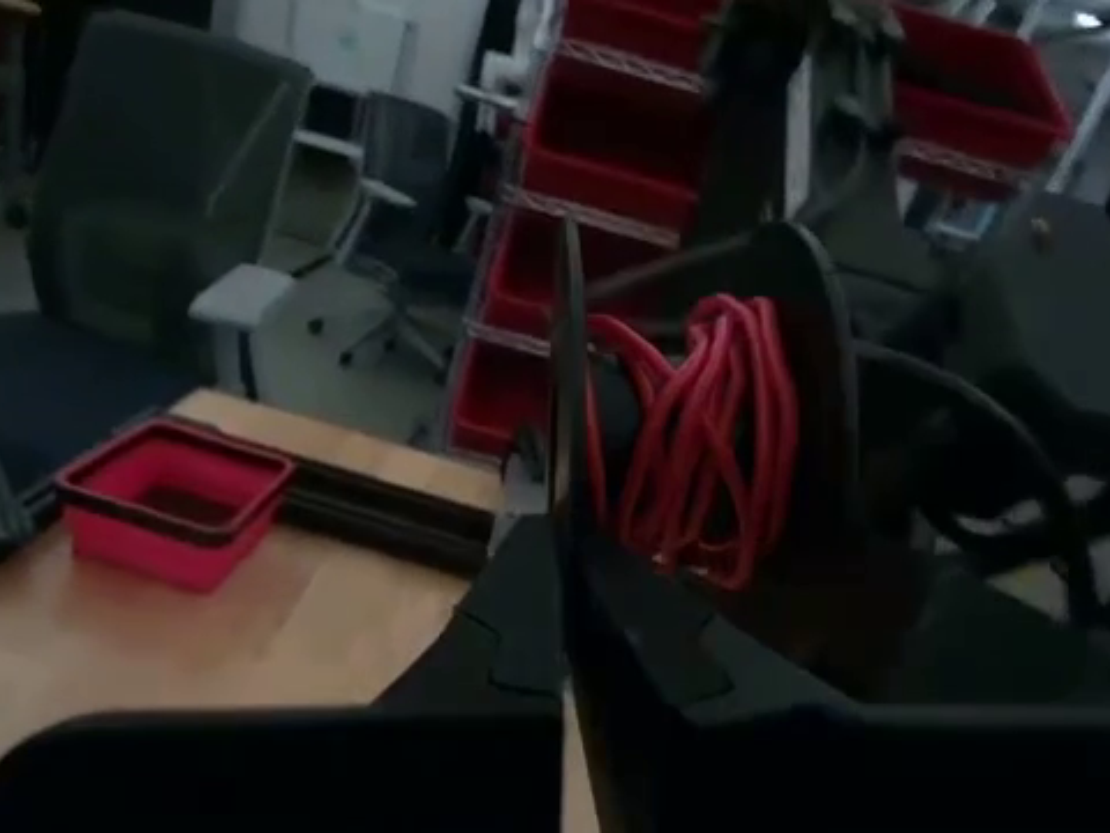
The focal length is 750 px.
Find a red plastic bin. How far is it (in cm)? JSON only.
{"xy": [174, 494], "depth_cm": 52.9}
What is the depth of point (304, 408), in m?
2.531
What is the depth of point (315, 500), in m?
0.565
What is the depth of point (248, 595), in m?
0.474
